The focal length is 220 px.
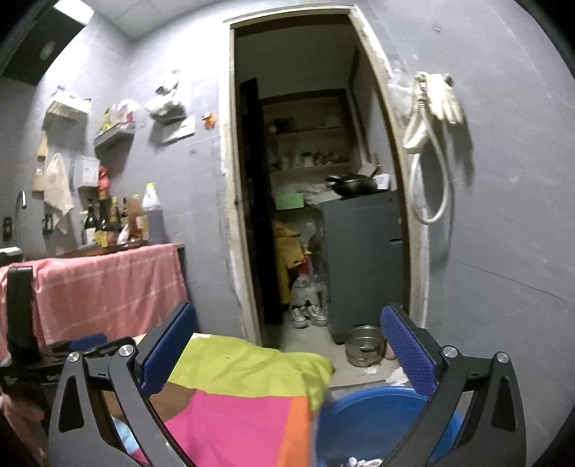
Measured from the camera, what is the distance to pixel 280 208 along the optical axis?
1.943 m

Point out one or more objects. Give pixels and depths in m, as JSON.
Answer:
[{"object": "blue basin", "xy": [359, 413], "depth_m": 0.334}]

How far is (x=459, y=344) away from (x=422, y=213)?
53.1 centimetres

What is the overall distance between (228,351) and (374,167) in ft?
5.543

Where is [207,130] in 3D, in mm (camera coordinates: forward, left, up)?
(801, 321, 453)

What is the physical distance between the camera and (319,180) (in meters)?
2.020

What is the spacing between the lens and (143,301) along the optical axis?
1.801 feet

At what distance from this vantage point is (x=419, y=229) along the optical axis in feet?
2.410

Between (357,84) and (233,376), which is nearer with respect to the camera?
(233,376)

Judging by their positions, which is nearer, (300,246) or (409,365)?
(409,365)

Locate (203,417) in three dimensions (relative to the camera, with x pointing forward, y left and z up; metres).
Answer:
(0.224, 0.118, -0.258)

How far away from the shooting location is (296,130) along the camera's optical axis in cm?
198.7

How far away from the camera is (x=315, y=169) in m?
2.016

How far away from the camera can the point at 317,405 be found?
262mm

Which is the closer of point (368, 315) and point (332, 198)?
point (368, 315)

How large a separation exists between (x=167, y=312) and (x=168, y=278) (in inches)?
4.82

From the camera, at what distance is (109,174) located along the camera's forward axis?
0.879 m

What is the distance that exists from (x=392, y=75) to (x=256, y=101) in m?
1.188
